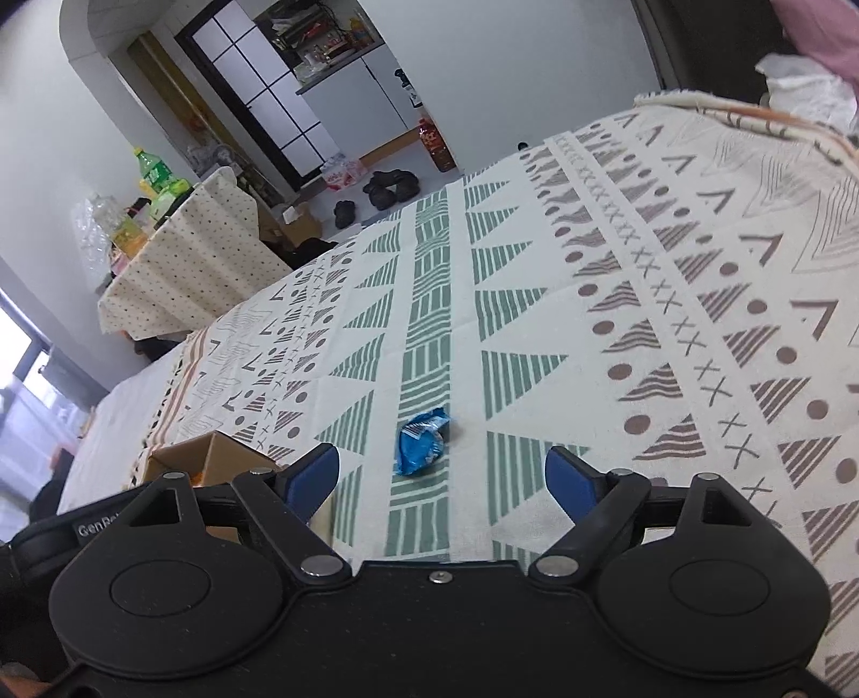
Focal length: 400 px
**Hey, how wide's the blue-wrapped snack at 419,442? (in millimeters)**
34

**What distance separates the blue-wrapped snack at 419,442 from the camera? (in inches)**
11.2

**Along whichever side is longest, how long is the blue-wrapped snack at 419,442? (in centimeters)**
4.8

